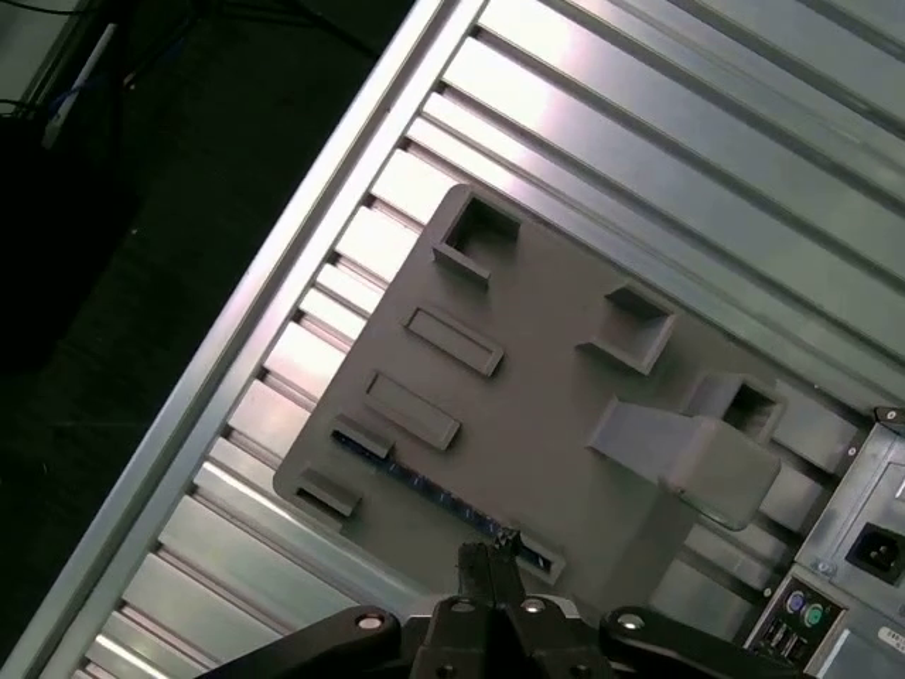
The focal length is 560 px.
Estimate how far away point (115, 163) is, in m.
1.143
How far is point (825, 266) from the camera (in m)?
0.324
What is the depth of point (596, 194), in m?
0.328
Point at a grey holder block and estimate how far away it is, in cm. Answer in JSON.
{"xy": [699, 459], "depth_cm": 17.8}
